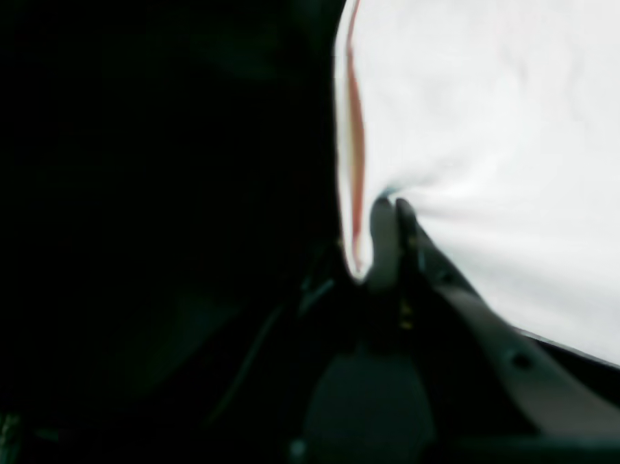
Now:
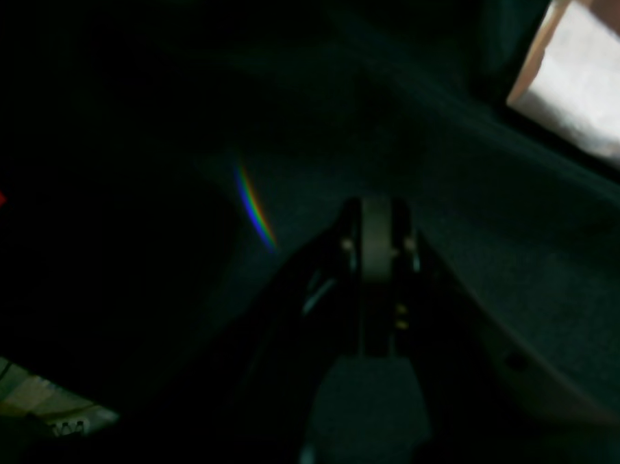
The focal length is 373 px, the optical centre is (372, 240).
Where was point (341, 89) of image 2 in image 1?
[171, 73]
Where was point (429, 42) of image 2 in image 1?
[247, 27]
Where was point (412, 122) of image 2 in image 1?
[241, 93]
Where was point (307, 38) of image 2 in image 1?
[133, 33]
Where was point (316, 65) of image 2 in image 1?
[144, 55]
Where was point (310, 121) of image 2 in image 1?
[144, 104]
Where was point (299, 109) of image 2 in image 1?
[132, 94]
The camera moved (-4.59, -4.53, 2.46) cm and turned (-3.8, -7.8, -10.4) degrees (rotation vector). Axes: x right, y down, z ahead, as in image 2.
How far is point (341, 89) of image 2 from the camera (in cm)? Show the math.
In image 1: (171, 73)
Lens distortion: small
With the camera's turn undone = (171, 73) rotated by (3.8, 7.8, 10.4) degrees = (261, 24)
Shift in x = 261 − 341 = -80 px
Pixels from centre = 261 − 372 = -111 px
Depth = (focal length × move right − pixels from centre × move ahead) ÷ shift = (373 × (-4.59) − (-111) × 2.46) ÷ (-80) = (-1712.07 − (-273.06)) ÷ (-80) = -1439.01 ÷ (-80) = 18.0 cm
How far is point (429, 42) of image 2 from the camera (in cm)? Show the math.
In image 1: (247, 27)
Lens distortion: small
With the camera's turn undone = (247, 27) rotated by (3.8, 7.8, 10.4) degrees = (340, -15)
Shift in x = 340 − 429 = -89 px
Pixels from centre = 340 − 372 = -32 px
Depth = (focal length × move right − pixels from centre × move ahead) ÷ shift = (373 × (-4.59) − (-32) × 2.46) ÷ (-89) = (-1712.07 − (-78.72)) ÷ (-89) = -1633.35 ÷ (-89) = 18.4 cm
